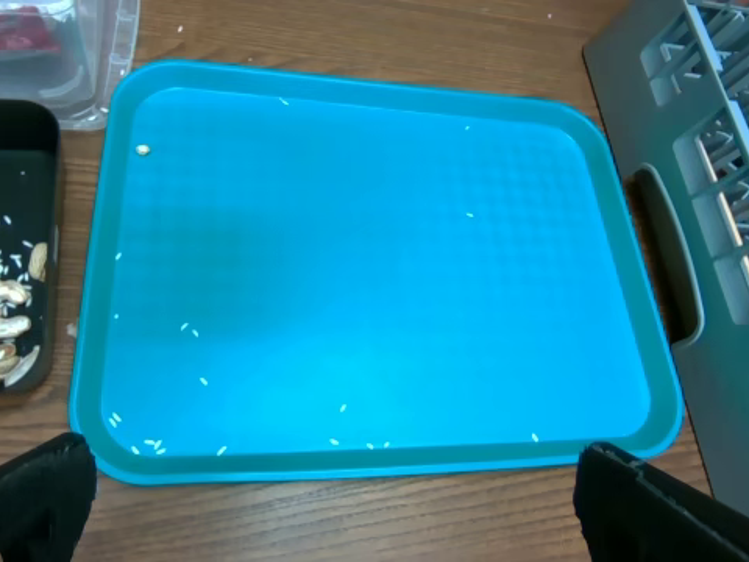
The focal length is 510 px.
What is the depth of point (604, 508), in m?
0.086
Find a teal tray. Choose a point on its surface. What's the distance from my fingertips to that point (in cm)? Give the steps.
Where the fingertips would meet: pixel (331, 462), depth ~ 9.5 cm
Teal tray: pixel (372, 227), depth ~ 38.3 cm
Ahead = object depth - fingertip depth = 38.3 - 9.5 = 28.8 cm
Right of the fingertips ~ 2.8 cm
Down from the fingertips ~ -7.6 cm
Straight-line distance = sqrt(ahead**2 + right**2 + down**2) = sqrt(28.8**2 + 2.8**2 + (-7.6)**2) = 29.9 cm
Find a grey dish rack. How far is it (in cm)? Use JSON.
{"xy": [704, 67], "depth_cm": 38.4}
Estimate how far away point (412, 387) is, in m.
0.344
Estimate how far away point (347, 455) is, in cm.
31.5
